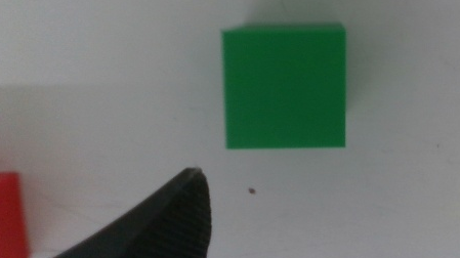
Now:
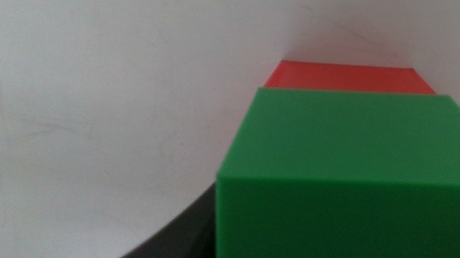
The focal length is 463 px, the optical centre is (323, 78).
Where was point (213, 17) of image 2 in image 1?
out of view
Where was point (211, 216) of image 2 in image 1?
on the gripper
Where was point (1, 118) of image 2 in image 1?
out of view
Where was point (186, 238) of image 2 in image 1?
on the gripper
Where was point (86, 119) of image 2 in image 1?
out of view
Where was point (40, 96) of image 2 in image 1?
out of view
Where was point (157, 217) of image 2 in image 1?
out of view
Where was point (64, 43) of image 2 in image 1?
out of view
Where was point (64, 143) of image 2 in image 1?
out of view
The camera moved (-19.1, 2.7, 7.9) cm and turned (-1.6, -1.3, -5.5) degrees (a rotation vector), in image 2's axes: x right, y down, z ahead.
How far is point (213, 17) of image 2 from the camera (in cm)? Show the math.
Match in image 1: out of view, so can't triangulate
Estimated depth ≈ 16.8 cm
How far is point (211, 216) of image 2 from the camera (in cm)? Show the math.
Match in image 1: it moves with the camera, so can't triangulate
Estimated depth ≈ 8.9 cm
